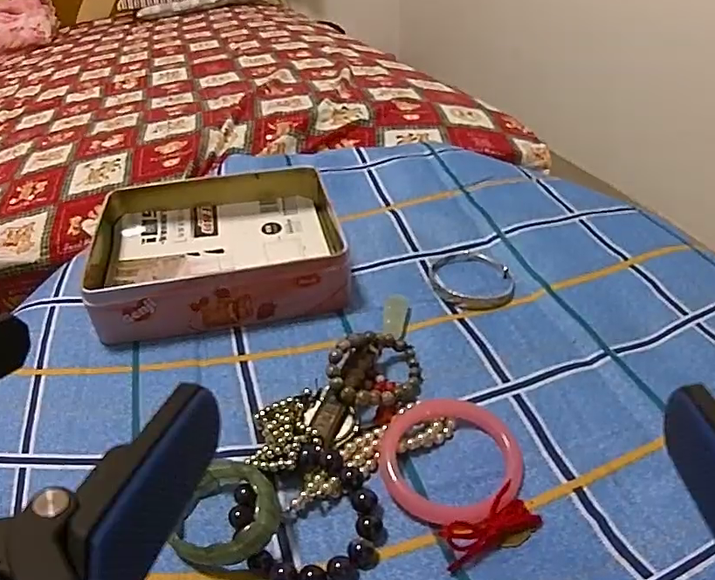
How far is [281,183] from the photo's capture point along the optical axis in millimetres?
489

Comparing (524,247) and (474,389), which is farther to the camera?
(524,247)

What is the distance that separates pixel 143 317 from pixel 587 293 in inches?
12.95

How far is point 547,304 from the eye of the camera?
38.0cm

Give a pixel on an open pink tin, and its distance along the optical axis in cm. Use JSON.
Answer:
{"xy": [216, 253], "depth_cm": 45.4}

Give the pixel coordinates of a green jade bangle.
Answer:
(227, 515)

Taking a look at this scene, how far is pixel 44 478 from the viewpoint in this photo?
0.877ft

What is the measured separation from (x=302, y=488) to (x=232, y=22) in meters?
1.58

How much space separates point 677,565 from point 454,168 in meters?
0.43

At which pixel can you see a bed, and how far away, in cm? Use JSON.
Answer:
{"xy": [87, 131], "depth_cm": 73.6}

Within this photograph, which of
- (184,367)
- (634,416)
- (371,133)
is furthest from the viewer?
(371,133)

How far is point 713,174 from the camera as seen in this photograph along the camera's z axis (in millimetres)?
1158

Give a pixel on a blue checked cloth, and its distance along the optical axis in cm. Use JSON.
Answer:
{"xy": [629, 340], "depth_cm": 33.7}

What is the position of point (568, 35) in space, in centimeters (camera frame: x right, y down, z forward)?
(67.0, -82.4, 148.8)

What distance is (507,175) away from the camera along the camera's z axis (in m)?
0.52

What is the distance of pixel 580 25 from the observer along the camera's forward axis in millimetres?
1420

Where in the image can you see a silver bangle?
(473, 281)

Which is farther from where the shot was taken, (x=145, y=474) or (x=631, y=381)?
(x=631, y=381)

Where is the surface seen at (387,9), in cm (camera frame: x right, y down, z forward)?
(11.8, -142.6, 245.6)

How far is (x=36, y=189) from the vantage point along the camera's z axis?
0.58 meters

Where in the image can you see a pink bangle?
(451, 460)

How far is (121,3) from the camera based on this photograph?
65.42 inches

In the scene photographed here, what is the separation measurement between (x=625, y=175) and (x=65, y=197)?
1.50m
